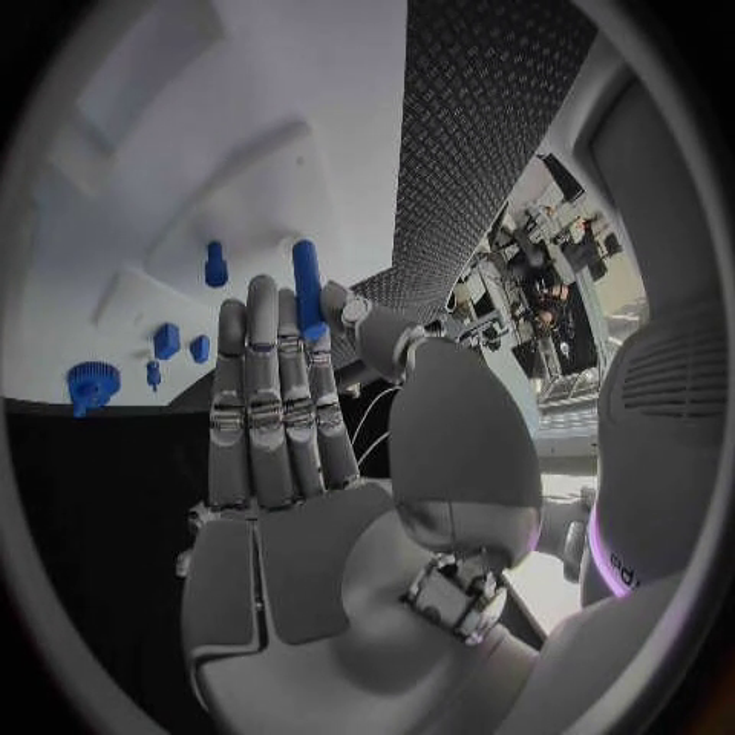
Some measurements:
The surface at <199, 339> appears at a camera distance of 154 millimetres.
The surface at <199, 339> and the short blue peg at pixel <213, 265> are 99 millimetres apart.
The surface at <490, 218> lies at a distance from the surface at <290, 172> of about 240 millimetres.
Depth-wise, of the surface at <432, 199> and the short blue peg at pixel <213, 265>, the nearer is the short blue peg at pixel <213, 265>.
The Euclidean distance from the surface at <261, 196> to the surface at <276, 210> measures 13 millimetres.
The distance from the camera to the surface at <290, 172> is 83 millimetres.
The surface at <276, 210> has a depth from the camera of 99 millimetres.
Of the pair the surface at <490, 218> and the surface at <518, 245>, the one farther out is the surface at <518, 245>.
